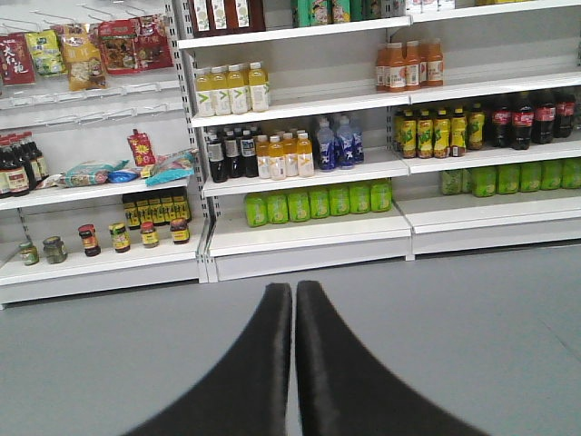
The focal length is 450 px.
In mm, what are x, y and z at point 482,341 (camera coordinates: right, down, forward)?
(630, 449, 1467)

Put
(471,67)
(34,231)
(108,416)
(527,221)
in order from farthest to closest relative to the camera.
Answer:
(34,231) → (471,67) → (527,221) → (108,416)

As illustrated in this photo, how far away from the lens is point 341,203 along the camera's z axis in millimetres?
2057

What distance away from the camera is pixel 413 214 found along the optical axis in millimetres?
2028

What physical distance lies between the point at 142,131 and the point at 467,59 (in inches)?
59.75

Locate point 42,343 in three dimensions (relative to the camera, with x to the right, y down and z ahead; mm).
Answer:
(-929, 530, 1713)

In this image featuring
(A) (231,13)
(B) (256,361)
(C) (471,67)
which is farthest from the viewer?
(C) (471,67)

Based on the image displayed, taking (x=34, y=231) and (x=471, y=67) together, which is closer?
(x=471, y=67)

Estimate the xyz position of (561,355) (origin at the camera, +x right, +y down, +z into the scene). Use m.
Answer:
(0.832, 0.463, 1.376)

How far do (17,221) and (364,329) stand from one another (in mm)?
1705

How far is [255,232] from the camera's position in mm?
2031

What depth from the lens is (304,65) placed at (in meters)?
2.000

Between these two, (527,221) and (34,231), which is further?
(34,231)

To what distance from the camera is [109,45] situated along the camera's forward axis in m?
1.939

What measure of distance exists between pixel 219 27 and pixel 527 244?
1.585 meters

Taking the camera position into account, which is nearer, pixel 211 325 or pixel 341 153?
pixel 211 325

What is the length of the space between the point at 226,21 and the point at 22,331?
1.450 meters

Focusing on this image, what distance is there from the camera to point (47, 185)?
196.6 cm

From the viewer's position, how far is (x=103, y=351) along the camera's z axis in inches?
64.12

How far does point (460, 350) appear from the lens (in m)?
1.443

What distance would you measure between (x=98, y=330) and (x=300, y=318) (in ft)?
6.134

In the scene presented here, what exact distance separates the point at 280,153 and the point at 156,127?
2.137 feet

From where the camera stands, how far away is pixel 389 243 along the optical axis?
1.936 metres
